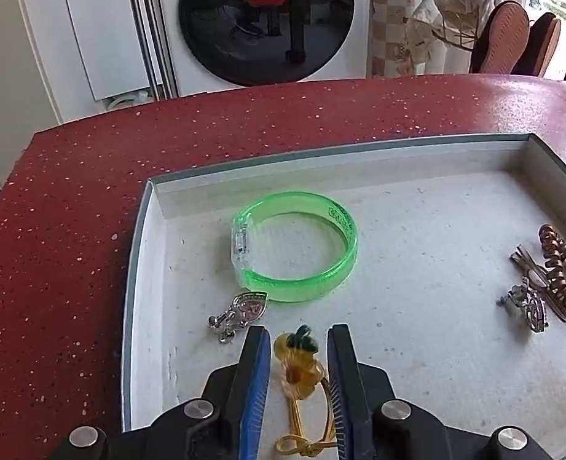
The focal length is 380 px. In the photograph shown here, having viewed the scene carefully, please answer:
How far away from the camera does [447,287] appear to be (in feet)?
0.644

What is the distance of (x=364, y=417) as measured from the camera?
0.075 m

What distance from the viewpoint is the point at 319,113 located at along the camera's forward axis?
345 mm

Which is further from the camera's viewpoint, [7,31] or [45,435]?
[7,31]

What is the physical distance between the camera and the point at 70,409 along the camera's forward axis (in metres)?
0.163

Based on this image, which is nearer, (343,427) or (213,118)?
(343,427)

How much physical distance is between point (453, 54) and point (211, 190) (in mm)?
918

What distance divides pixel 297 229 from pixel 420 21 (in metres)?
0.842

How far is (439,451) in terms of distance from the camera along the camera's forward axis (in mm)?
60

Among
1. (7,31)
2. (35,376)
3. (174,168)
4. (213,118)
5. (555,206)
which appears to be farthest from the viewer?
(7,31)

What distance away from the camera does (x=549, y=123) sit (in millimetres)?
328

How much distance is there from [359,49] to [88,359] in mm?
1178

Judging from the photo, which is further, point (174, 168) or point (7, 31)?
point (7, 31)

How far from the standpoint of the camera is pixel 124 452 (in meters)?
0.067

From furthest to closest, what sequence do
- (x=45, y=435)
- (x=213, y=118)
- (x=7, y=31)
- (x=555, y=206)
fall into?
(x=7, y=31) > (x=213, y=118) > (x=555, y=206) > (x=45, y=435)

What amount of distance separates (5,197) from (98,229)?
146mm

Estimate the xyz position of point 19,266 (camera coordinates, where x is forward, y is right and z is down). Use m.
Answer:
(0.238, -0.201, 0.026)

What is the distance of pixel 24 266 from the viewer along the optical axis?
237 millimetres

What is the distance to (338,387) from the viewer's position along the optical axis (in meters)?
0.088

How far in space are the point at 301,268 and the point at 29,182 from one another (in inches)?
11.25

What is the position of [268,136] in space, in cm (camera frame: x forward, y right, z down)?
(32.0, -1.2, -8.0)

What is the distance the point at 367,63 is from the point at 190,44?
60.5cm

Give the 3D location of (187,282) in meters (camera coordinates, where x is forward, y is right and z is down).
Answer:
(0.214, -0.056, 0.030)
